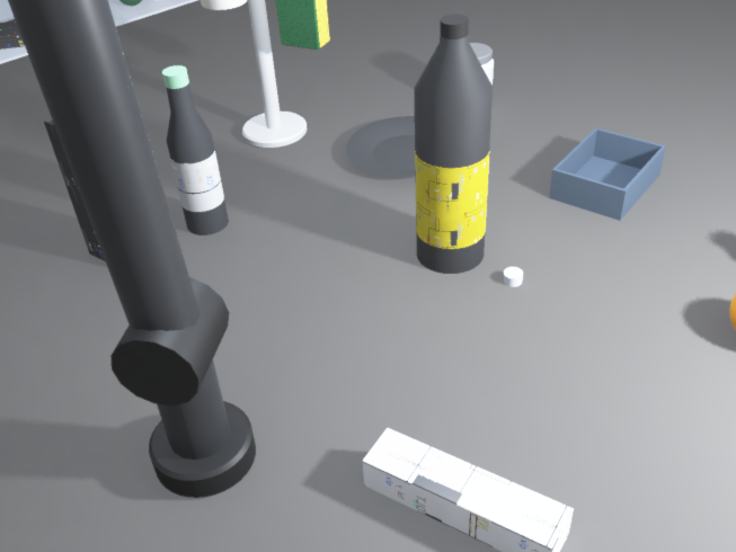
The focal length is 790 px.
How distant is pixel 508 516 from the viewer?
684mm

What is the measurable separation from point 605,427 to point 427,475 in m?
0.207

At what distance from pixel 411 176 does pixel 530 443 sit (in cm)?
50.0

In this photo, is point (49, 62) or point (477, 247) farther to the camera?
point (477, 247)

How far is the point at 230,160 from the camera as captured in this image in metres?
1.271

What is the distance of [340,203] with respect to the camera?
1156 millimetres

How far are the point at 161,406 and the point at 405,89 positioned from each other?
88.6cm

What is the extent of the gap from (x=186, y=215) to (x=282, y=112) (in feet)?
1.128

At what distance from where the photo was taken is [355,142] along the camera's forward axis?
1265 mm

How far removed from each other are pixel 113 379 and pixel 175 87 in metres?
0.369

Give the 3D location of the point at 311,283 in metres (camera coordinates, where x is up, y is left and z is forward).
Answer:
(-0.009, 0.072, 1.014)

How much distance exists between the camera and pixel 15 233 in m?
1.140

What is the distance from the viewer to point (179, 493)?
0.758 meters

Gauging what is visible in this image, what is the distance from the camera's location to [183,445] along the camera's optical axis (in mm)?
743

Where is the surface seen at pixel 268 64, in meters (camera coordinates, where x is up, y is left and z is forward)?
(0.331, 0.156, 1.249)

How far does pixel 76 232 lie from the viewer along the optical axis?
1.134 m

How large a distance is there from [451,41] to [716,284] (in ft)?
1.436

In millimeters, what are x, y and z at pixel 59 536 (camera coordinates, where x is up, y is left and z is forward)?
(-246, 292, 734)

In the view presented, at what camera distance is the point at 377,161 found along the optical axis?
1234 mm
